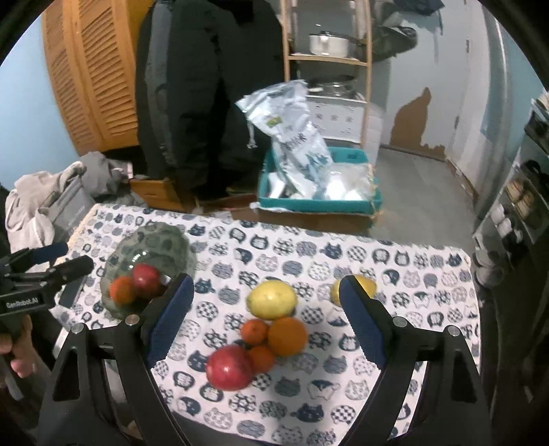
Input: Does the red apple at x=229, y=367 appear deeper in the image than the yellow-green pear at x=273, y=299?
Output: no
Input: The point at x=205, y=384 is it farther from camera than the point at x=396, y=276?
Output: no
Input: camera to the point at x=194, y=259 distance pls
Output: 42.2 cm
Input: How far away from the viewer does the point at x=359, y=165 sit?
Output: 49.7 cm
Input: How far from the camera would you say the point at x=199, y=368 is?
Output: 26.8 cm
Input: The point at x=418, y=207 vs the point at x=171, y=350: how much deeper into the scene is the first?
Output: 69.8 cm
